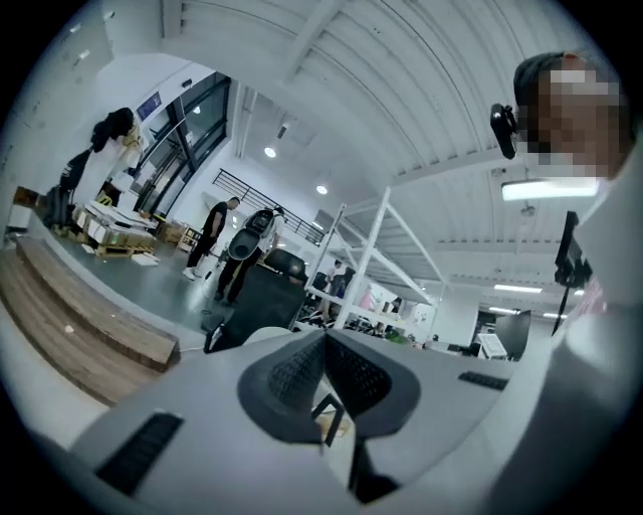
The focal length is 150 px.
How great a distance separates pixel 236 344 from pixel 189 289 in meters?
1.352

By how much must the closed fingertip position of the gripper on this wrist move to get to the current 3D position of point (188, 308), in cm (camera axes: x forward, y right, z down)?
(104.1, -134.3, 47.1)

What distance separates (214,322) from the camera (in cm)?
66.0

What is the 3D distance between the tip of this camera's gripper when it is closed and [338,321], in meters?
0.855

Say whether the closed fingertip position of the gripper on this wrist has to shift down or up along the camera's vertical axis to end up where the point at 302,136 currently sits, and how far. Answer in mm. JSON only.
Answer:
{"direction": "up", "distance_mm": 3872}

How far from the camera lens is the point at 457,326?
3.610 metres

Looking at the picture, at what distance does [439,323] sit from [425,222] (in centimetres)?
386.7

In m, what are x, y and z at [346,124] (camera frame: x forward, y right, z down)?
(1.439, 0.268, -1.550)

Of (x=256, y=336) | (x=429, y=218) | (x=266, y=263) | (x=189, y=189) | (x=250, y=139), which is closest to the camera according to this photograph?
(x=256, y=336)

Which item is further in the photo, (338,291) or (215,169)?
(215,169)

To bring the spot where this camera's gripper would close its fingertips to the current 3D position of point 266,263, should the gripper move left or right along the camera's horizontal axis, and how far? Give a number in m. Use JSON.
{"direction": "left", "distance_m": 0.443}

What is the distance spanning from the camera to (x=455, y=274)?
3664mm

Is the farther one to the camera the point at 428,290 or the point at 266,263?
the point at 428,290

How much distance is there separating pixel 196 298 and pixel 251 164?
6559 millimetres

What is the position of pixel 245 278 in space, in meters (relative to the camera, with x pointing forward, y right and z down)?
(1.027, -0.569, 0.167)

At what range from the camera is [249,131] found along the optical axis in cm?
433.6

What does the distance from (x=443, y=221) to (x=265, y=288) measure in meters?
2.964

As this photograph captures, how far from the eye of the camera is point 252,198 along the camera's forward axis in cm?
594.9

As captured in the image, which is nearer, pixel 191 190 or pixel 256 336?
pixel 256 336

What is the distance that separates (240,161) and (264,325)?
7288 millimetres

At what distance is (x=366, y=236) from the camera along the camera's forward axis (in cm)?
181.2

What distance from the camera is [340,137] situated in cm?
150.0

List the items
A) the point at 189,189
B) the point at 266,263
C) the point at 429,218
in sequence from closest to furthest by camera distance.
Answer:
the point at 266,263 < the point at 429,218 < the point at 189,189

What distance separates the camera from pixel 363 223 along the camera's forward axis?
1568mm

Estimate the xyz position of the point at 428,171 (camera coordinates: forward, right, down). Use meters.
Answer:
(1.468, 1.272, -1.016)

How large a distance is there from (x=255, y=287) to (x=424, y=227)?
10.138 ft

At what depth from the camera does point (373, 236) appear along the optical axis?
1019 millimetres
